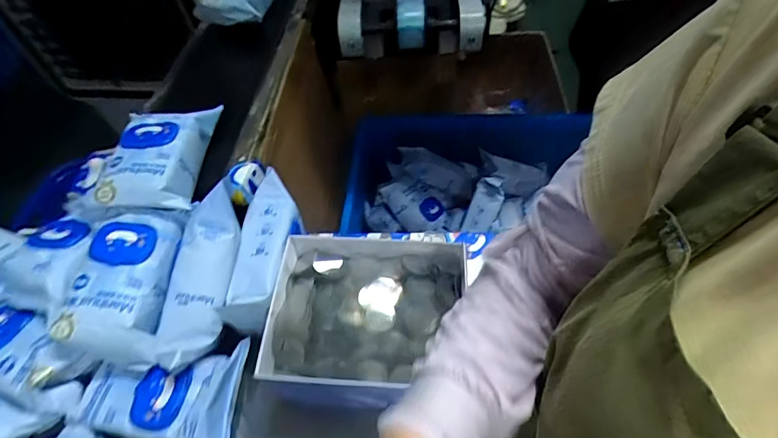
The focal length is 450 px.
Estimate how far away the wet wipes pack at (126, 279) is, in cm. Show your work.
Edge pixels: (151, 209), (118, 323)
Actual size ~ 15.5 cm
Size in the image = sqrt((151 - 118)**2 + (323 - 209)**2) = 119 px
Distance from the camera = focal length * actual size / size in the image = 450 * 15.5 / 119 = 58.6 cm
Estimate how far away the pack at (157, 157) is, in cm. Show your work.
Edge pixels: (94, 200), (223, 107)
Actual size ~ 24.2 cm
Size in the image = sqrt((223 - 94)**2 + (200 - 107)**2) = 159 px
Distance from the camera = focal length * actual size / size in the image = 450 * 24.2 / 159 = 68.5 cm
